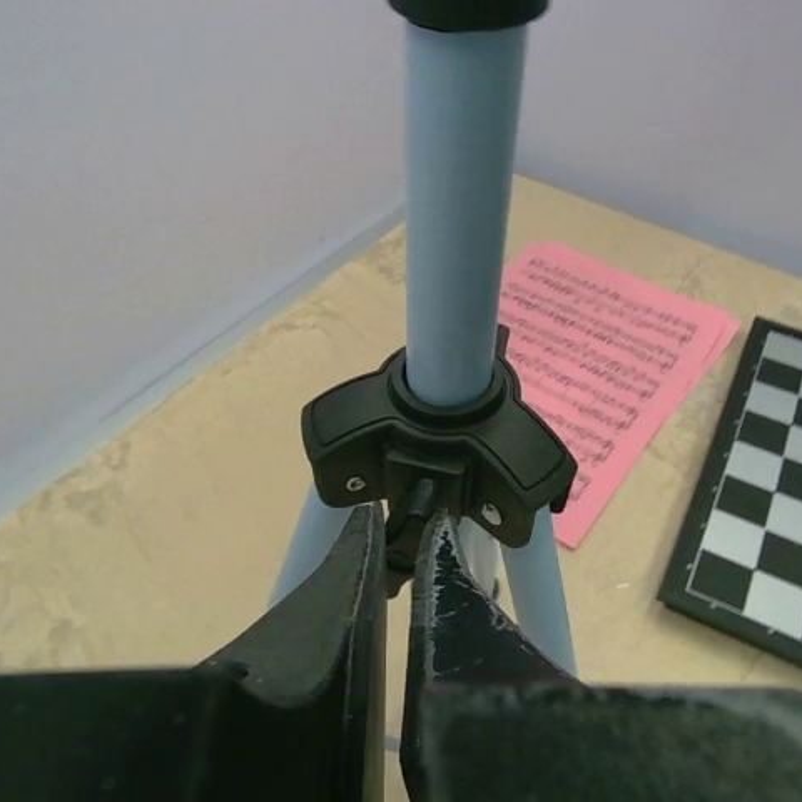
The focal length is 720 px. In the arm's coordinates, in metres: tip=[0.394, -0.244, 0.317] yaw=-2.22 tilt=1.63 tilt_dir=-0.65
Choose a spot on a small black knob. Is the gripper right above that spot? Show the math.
Small black knob: at (418, 503)
Going straight down, the gripper lands: below the picture
Gap right in the picture ≈ 0.002 m
Gap up in the picture ≈ 0.005 m
Picture right, in the arm's axes = (cos(yaw), sin(yaw)) = (cos(-2.22), sin(-2.22)) = (-0.605, -0.797)
Picture up, in the arm's axes = (-sin(yaw), cos(yaw)) = (0.797, -0.605)
Move = gap right × picture right + gap up × picture up = 0.002 × (-0.605, -0.797) + 0.005 × (0.797, -0.605) = (0.003, -0.005) m
Goal = tip + move = (0.394, -0.244) + (0.003, -0.005) = (0.397, -0.249) m
Length of the move = √(0.003² + (-0.005)²) = 0.006 m
Lined up (within 0.02 m)? 0.006 < 0.02, so yes
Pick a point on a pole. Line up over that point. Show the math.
Pole: at (461, 201)
Going straight down, the gripper lands: below the picture
Gap right in the picture ≈ 0.009 m
Gap up in the picture ≈ 0.021 m
Picture right, in the arm's axes = (cos(yaw), sin(yaw)) = (cos(-2.22), sin(-2.22)) = (-0.605, -0.797)
Picture up, in the arm's axes = (-sin(yaw), cos(yaw)) = (0.797, -0.605)
Move = gap right × picture right + gap up × picture up = 0.009 × (-0.605, -0.797) + 0.021 × (0.797, -0.605) = (0.011, -0.020) m
Goal = tip + move = (0.394, -0.244) + (0.011, -0.020) = (0.405, -0.264) m
Length of the move = √(0.011² + (-0.020)²) = 0.023 m
Lined up before the move (within 0.02 m)? 0.023 ≥ 0.02, so no
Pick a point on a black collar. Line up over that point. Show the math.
Black collar: at (433, 438)
Going straight down, the gripper lands: below the picture
Gap right in the picture ≈ 0.005 m
Gap up in the picture ≈ 0.016 m
Picture right, in the arm's axes = (cos(yaw), sin(yaw)) = (cos(-2.22), sin(-2.22)) = (-0.605, -0.797)
Picture up, in the arm's axes = (-sin(yaw), cos(yaw)) = (0.797, -0.605)
Move = gap right × picture right + gap up × picture up = 0.005 × (-0.605, -0.797) + 0.016 × (0.797, -0.605) = (0.010, -0.014) m
Goal = tip + move = (0.394, -0.244) + (0.010, -0.014) = (0.404, -0.258) m
Length of the move = √(0.010² + (-0.014)²) = 0.017 m
Lined up before the move (within 0.02 m)? 0.017 < 0.02, so yes
